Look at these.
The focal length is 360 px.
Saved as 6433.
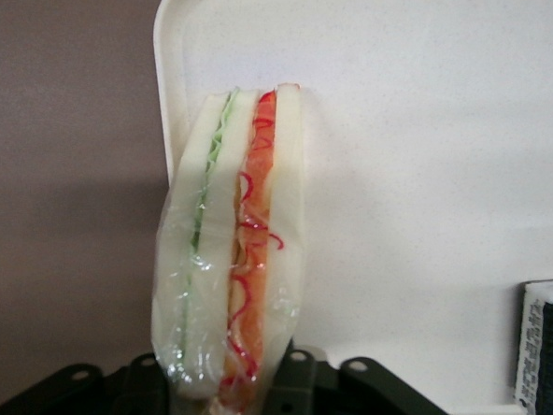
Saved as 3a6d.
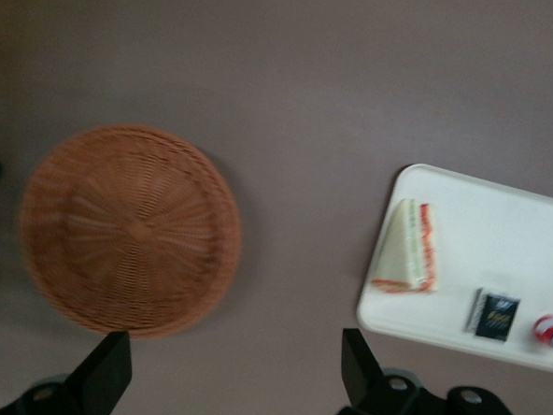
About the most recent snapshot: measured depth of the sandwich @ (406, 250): 0.483 m
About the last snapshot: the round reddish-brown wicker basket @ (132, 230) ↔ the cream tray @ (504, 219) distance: 0.559 m
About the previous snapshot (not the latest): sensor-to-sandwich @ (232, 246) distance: 0.124 m
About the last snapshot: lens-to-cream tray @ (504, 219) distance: 0.548 m
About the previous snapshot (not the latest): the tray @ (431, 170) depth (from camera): 0.188 m
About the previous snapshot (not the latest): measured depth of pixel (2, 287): 0.218 m
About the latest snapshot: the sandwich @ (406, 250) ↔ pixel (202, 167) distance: 0.293 m
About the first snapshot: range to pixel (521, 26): 0.172 m
